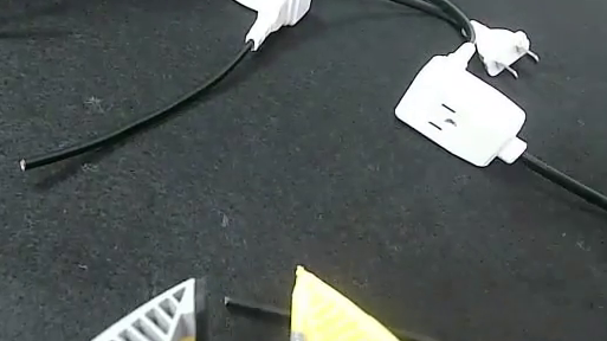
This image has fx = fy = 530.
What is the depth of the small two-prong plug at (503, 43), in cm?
27.5
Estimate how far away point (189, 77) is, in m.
0.260
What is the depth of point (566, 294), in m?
0.212
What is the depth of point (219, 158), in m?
0.232
